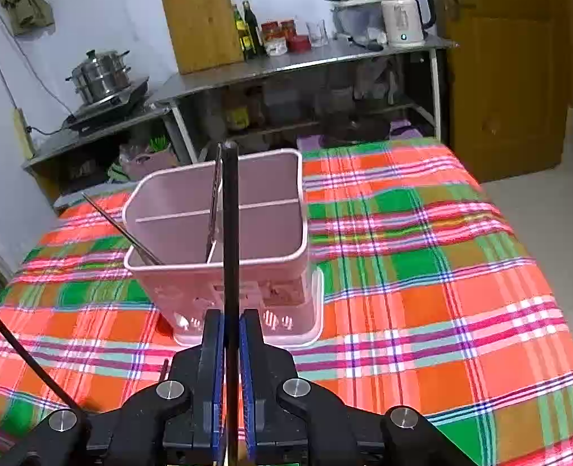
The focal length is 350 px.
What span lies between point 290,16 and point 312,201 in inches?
50.95

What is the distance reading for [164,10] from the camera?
1273mm

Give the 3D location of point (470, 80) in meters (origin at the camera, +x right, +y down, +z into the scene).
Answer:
(0.808, -0.627, 1.220)

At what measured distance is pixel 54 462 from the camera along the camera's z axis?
4.5cm

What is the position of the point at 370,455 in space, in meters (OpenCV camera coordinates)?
(0.021, 0.050, 0.066)

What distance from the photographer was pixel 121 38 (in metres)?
1.331

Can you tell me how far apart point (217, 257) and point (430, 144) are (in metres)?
0.445

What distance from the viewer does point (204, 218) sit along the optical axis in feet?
0.880

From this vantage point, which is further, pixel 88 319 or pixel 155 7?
pixel 155 7

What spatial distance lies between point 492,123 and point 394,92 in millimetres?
494

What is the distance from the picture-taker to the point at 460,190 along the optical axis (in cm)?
40.6

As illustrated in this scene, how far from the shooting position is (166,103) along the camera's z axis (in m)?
1.143

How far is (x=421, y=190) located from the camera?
0.419m

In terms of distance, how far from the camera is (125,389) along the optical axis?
0.916ft

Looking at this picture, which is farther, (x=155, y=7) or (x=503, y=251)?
(x=155, y=7)

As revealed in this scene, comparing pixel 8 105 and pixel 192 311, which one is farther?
pixel 8 105

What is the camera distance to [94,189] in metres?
1.333

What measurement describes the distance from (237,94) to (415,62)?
0.851 metres

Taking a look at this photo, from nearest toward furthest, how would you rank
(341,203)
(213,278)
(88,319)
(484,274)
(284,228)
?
(213,278)
(284,228)
(484,274)
(88,319)
(341,203)

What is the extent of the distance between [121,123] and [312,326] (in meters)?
1.145

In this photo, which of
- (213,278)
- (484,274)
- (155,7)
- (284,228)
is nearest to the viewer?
(213,278)

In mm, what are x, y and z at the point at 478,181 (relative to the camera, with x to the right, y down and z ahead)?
(970, -250, 1526)

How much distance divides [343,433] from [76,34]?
187.9cm
